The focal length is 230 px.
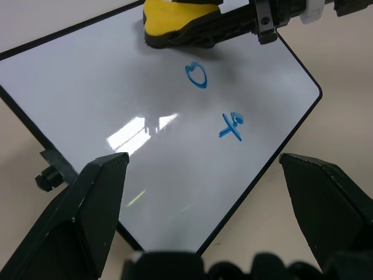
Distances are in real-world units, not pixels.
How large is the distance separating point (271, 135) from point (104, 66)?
0.164m

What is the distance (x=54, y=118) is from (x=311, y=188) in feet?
0.471

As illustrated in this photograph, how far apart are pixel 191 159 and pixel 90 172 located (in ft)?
0.363

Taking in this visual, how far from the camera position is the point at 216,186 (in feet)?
0.602

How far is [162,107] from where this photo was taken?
0.180m

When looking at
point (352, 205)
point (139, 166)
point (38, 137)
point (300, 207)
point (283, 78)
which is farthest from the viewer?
point (283, 78)

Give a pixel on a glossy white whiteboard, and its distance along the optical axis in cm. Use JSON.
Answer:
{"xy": [105, 93], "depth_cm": 16.1}

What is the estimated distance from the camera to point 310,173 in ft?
0.269

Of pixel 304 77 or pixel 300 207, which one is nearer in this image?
pixel 300 207

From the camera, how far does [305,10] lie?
0.156 metres

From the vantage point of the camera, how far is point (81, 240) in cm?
6.2

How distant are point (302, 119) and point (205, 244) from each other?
0.588 ft

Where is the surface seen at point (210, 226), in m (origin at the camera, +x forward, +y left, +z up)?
(0.173, -0.019, -0.064)

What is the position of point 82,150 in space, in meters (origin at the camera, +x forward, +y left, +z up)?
(0.145, 0.065, -0.006)

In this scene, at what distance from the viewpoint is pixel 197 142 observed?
18.6 cm

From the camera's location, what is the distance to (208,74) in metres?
0.211

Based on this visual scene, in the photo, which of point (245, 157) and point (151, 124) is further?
point (245, 157)

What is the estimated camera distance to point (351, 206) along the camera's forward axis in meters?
0.062
